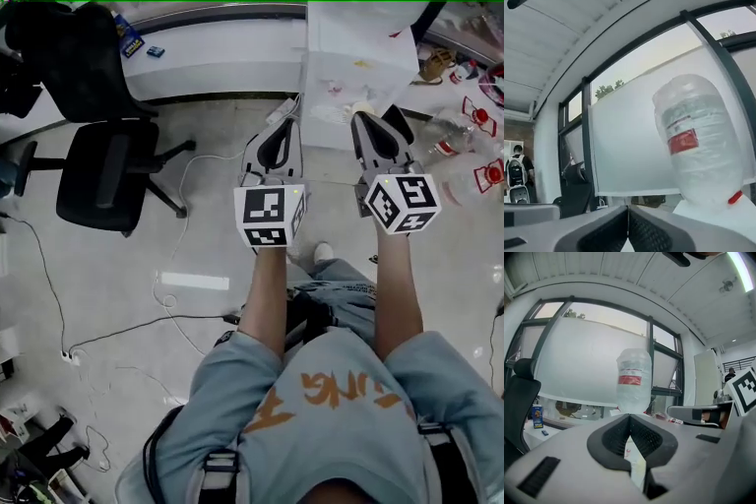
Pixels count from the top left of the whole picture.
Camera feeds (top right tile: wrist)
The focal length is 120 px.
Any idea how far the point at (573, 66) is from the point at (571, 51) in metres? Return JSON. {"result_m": 0.25}
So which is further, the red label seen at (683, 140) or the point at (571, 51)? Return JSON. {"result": "point at (571, 51)"}
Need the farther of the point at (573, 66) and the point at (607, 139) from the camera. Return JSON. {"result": "point at (573, 66)"}
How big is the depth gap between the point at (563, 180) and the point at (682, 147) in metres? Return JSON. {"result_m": 1.41}
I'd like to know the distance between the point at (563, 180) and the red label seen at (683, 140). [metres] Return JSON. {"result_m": 2.16}
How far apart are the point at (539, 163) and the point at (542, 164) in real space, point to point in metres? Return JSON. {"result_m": 0.23}
